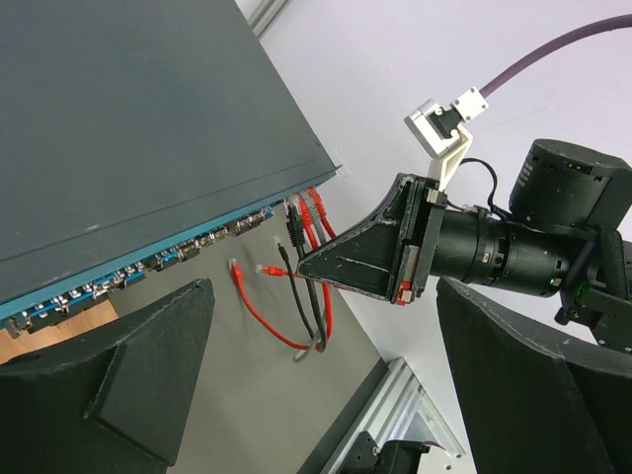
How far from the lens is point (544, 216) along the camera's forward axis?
0.276 m

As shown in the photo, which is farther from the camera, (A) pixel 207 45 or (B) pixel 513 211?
(A) pixel 207 45

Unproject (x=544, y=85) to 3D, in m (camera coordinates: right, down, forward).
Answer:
(0.335, -0.228, 0.571)

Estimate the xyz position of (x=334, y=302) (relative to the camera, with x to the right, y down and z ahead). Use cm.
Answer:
(2.6, 12.9, 77.0)

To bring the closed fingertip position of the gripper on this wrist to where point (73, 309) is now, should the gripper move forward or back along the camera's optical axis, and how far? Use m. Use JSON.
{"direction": "forward", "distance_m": 0.021}

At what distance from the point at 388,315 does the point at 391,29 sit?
54.8cm

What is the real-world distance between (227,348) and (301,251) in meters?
0.288

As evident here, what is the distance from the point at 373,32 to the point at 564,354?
71.0 centimetres

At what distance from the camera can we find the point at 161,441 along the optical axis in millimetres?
104

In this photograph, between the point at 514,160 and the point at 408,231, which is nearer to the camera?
the point at 408,231

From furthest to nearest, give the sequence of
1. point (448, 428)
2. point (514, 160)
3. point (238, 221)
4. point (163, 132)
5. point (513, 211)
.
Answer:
1. point (448, 428)
2. point (514, 160)
3. point (513, 211)
4. point (238, 221)
5. point (163, 132)

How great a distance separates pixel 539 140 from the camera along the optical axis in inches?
11.15

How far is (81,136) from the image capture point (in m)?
0.196

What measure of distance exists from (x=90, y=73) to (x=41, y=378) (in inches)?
8.38

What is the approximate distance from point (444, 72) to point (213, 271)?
0.495m

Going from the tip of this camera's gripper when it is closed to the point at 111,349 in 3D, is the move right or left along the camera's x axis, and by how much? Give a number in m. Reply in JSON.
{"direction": "left", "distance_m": 0.046}

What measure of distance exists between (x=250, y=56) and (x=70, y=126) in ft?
0.692

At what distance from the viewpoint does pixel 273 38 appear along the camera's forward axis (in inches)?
30.22

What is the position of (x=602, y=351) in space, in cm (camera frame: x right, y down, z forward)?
(5.9, 2.4, 7.9)

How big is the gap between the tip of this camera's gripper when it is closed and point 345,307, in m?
0.649

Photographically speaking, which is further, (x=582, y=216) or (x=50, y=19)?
(x=582, y=216)

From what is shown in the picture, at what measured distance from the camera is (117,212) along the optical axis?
0.631 feet

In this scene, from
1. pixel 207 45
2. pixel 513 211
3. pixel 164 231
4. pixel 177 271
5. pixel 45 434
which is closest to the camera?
pixel 45 434

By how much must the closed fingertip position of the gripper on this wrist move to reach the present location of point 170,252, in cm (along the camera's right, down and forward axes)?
(-8.5, -1.1, 6.5)

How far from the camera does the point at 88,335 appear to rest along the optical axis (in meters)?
0.091

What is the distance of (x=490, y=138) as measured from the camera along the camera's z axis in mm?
628

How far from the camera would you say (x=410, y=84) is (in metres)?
0.666
